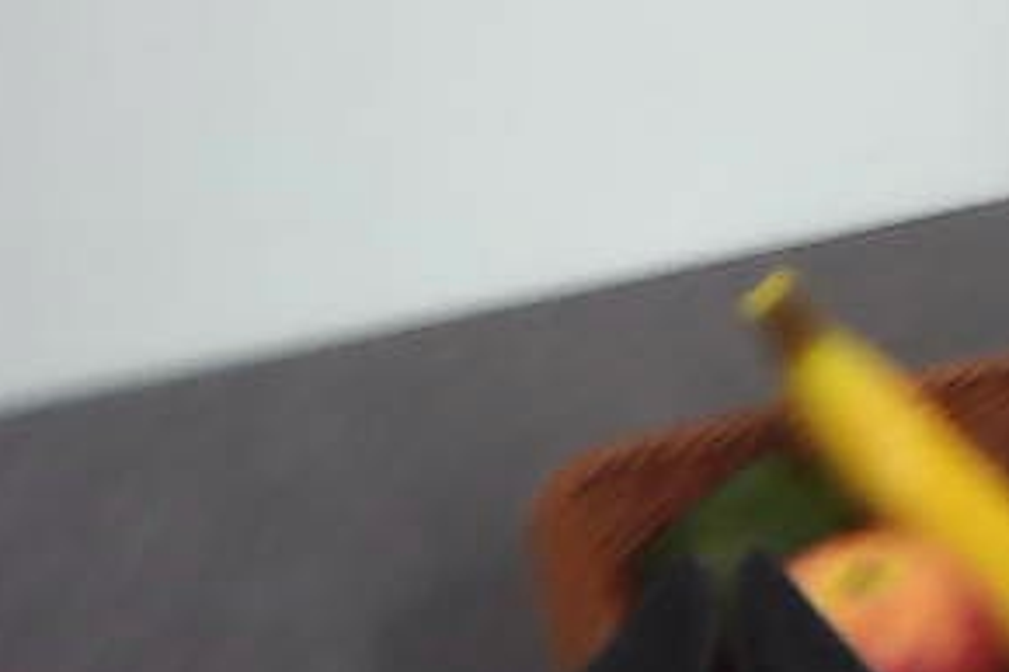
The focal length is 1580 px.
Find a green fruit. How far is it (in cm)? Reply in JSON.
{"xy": [774, 506], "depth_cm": 45.7}
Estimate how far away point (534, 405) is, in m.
0.669
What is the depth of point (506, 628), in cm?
52.6
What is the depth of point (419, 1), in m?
0.696
